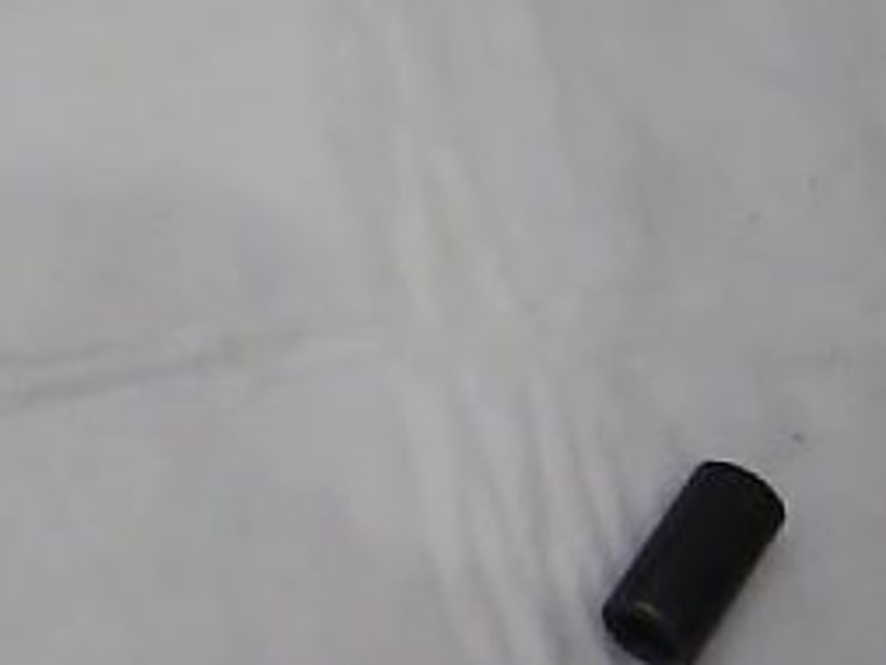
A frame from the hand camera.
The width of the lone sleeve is 0.017 m.
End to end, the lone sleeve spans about 0.036 m.
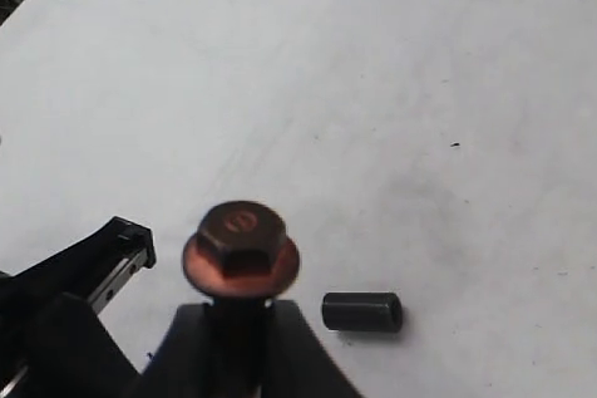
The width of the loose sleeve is 0.017 m.
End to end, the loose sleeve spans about 0.037 m.
